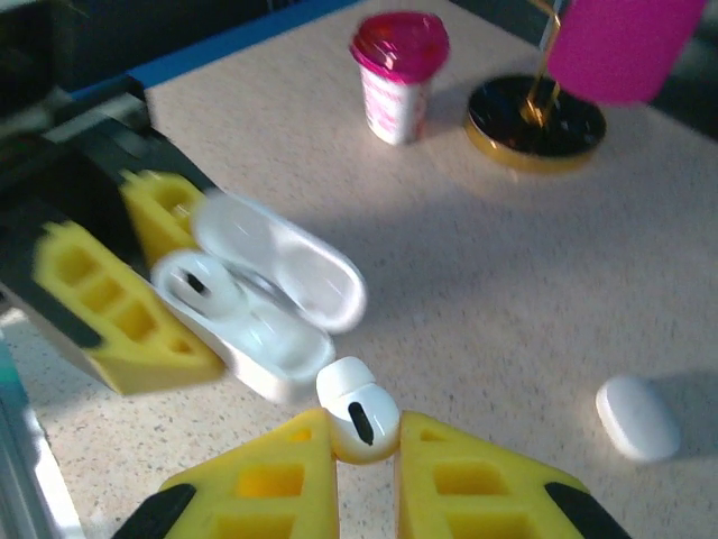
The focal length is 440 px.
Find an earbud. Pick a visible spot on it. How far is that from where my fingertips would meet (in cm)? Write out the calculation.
Where the fingertips would meet: pixel (367, 437), depth ~ 9.3 cm
Earbud: pixel (365, 414), depth ~ 8.3 cm
Ahead = object depth - fingertip depth = 8.3 - 9.3 = -1.0 cm
Right of the fingertips ~ -0.1 cm
Down from the fingertips ~ -0.8 cm
Total distance = sqrt(ahead**2 + right**2 + down**2) = sqrt((-1.0)**2 + (-0.1)**2 + (-0.8)**2) = 1.3 cm
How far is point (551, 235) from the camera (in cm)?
42.4
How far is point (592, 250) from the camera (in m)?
0.413
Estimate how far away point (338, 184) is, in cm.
46.3
